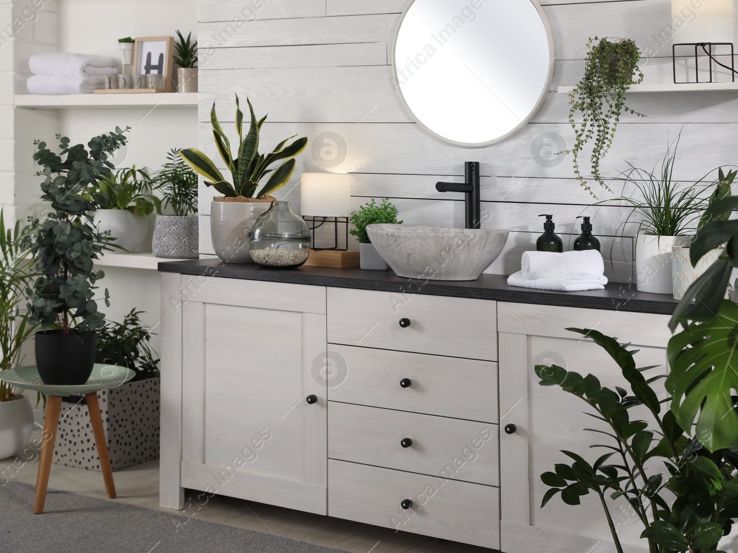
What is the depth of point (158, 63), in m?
3.246
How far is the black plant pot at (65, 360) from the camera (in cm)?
253.3
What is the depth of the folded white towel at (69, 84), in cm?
329.1
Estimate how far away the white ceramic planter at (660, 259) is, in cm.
208.8
